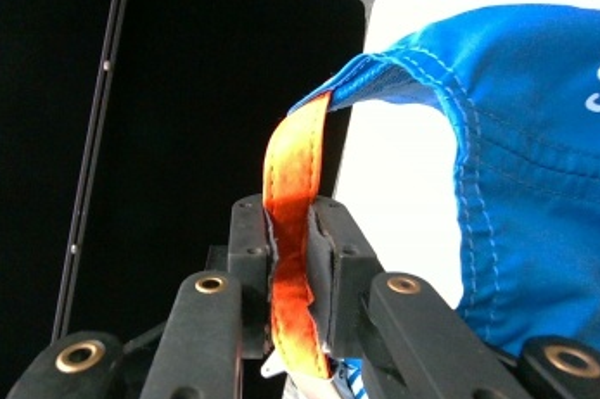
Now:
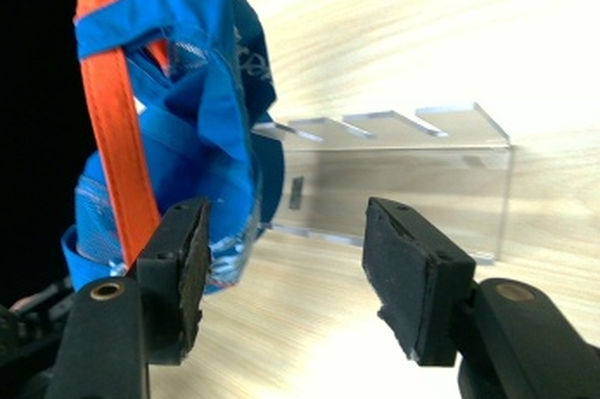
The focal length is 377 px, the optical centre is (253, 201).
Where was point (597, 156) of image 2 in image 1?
out of view
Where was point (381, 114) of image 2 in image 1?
out of view
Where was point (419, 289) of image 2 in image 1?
on the gripper
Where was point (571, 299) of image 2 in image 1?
out of view
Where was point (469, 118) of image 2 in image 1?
out of view
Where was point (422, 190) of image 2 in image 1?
out of view
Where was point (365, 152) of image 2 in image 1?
out of view
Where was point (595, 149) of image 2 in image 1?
out of view
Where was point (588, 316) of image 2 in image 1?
out of view
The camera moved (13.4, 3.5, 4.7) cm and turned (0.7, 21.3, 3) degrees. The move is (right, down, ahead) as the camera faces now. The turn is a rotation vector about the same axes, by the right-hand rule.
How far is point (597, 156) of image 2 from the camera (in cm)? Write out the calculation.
Match in image 1: out of view, so can't triangulate
Depth by eye ≈ 17.3 cm
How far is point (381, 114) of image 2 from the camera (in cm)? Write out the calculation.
Match in image 1: out of view, so can't triangulate
Depth by eye ≈ 17.7 cm
